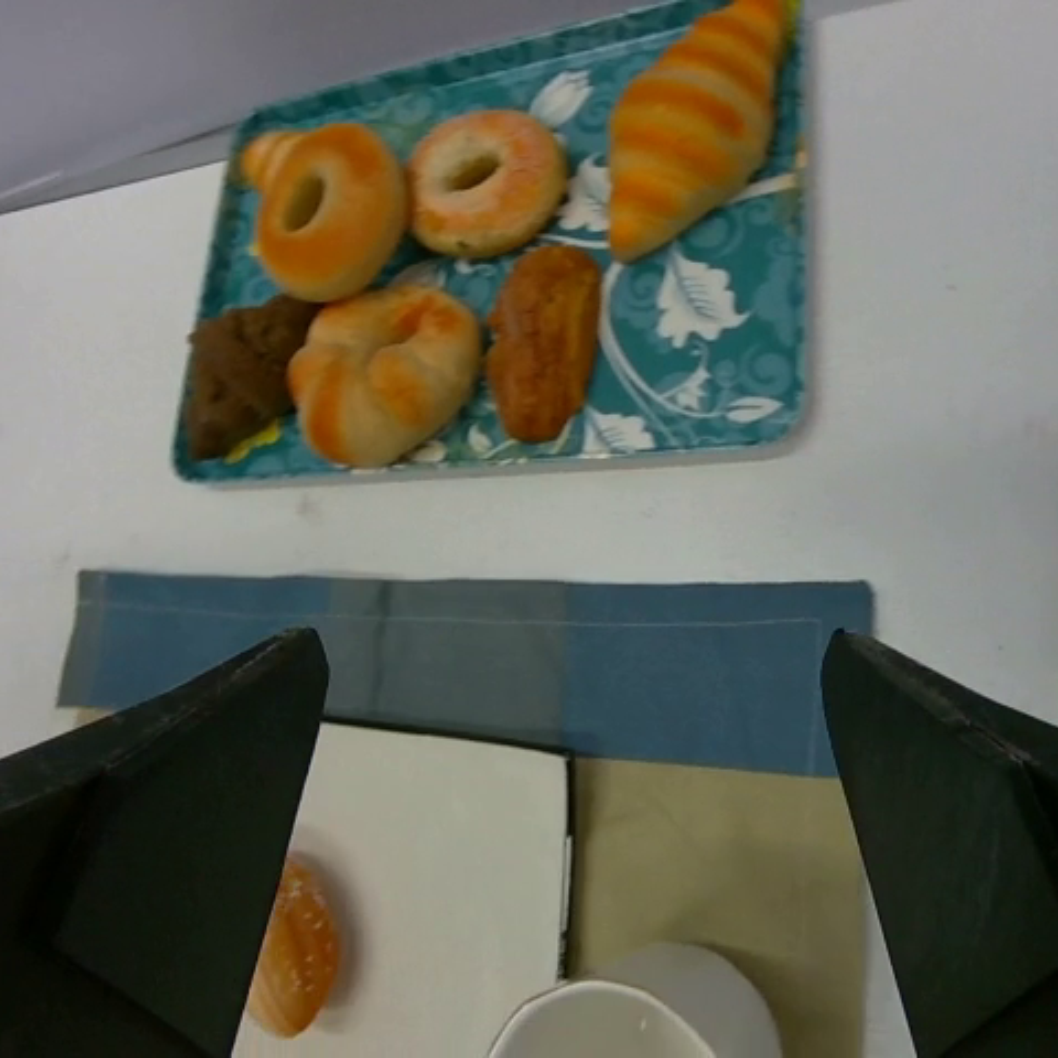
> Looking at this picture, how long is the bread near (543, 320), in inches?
~3.9 inches
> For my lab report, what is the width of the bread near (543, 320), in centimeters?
~5.1 centimeters
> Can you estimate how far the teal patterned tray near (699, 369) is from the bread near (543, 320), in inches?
~3.2 inches
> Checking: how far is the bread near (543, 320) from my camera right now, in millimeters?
~429 millimeters
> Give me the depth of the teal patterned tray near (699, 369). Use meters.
~0.422 meters
